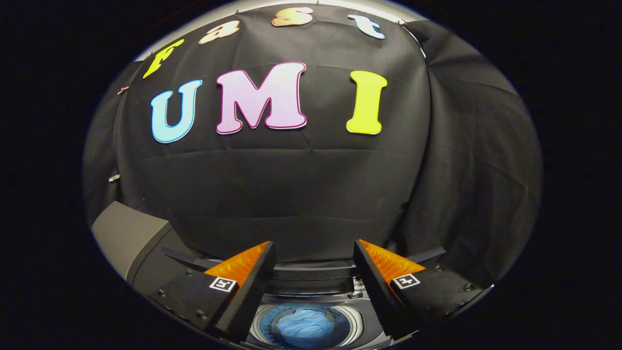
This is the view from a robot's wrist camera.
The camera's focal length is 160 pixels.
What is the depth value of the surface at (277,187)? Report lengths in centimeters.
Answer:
62.4 cm.
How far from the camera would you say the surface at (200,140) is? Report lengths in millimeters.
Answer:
The surface at (200,140) sits about 526 mm away.
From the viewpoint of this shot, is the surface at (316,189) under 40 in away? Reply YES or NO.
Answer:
YES
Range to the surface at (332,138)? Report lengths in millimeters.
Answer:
I'd estimate 588 mm.
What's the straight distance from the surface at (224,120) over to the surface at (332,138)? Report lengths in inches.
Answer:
Somewhere around 17.4 in.
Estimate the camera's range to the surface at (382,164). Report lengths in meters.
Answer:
About 0.631 m.
